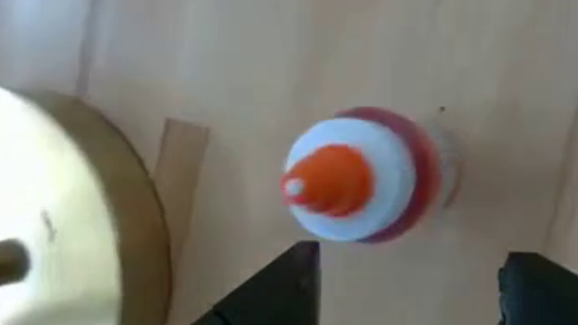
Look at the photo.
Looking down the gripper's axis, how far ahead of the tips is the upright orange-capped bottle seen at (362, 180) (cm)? Approximately 1.2 centimeters.
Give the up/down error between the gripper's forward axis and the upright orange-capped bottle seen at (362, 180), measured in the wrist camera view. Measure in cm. Up: 1.4 centimeters.
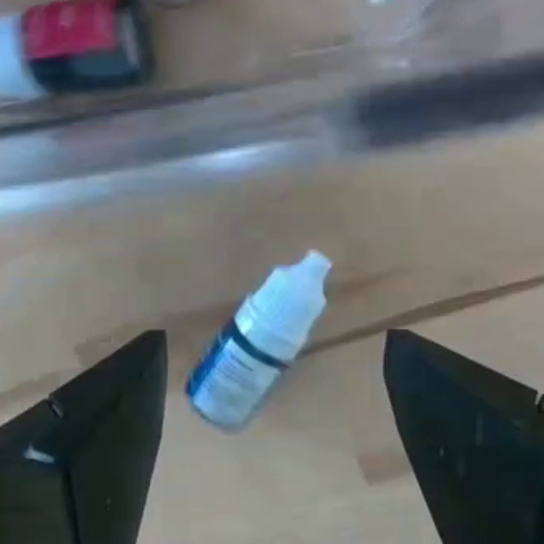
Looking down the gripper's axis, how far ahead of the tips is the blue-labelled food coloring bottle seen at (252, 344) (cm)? Approximately 1.7 centimeters.
